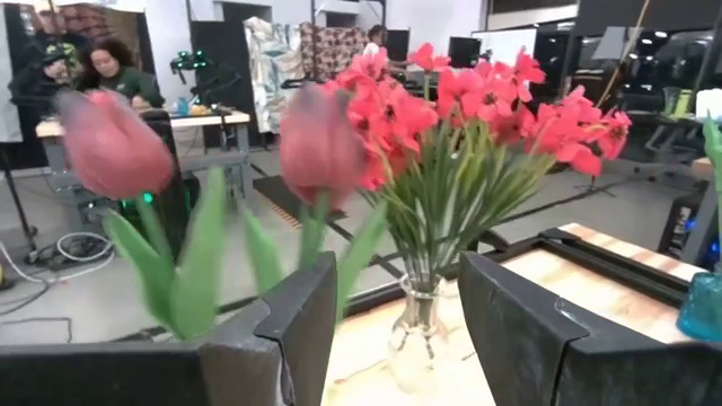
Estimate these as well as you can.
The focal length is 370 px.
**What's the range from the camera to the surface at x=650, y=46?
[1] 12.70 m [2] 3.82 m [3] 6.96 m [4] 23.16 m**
[2] 3.82 m

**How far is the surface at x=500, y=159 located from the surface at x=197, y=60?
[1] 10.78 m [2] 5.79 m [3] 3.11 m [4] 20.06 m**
[3] 3.11 m

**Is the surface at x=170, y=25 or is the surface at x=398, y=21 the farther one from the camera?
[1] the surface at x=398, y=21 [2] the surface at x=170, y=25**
[1] the surface at x=398, y=21

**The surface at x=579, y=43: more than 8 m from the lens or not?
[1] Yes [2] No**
[2] No

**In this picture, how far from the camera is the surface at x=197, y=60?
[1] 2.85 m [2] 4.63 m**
[1] 2.85 m

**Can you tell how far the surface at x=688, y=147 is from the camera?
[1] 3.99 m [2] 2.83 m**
[1] 3.99 m

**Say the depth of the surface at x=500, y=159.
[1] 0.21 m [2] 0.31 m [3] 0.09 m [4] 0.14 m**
[2] 0.31 m

